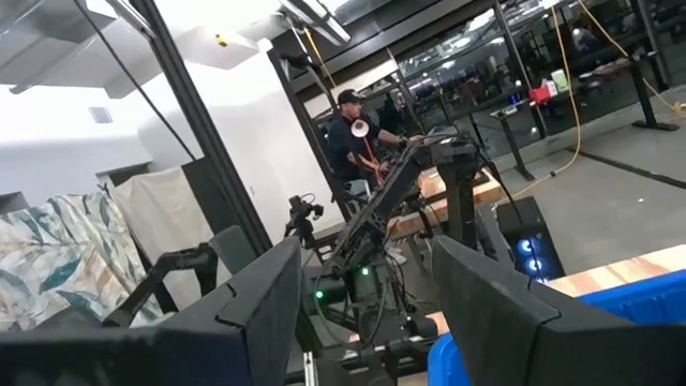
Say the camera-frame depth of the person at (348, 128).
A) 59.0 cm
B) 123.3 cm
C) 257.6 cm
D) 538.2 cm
C)
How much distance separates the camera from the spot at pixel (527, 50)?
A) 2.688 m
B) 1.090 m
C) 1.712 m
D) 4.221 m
D)
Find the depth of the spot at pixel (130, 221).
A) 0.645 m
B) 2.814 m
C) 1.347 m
B)
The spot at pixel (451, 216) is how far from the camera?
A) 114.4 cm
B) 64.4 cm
B)
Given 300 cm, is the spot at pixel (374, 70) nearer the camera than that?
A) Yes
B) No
B)
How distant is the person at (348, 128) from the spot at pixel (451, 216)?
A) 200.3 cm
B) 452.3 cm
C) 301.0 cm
A)
